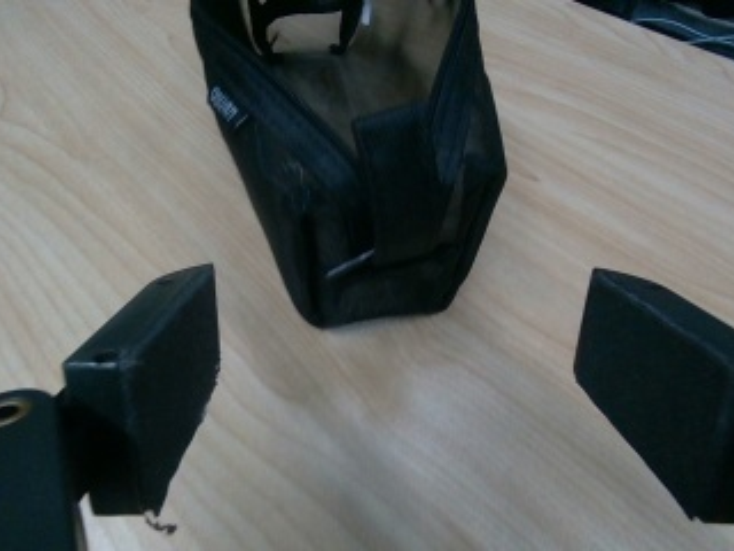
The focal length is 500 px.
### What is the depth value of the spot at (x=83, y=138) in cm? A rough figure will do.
24

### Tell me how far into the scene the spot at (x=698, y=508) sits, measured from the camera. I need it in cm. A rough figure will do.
7

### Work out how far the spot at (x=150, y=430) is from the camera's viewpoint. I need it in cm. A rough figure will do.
7

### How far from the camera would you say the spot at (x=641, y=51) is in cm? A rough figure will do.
32

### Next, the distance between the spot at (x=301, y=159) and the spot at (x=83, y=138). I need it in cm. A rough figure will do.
16

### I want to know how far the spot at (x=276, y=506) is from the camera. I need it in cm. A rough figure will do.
14

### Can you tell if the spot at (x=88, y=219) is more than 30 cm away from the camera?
no

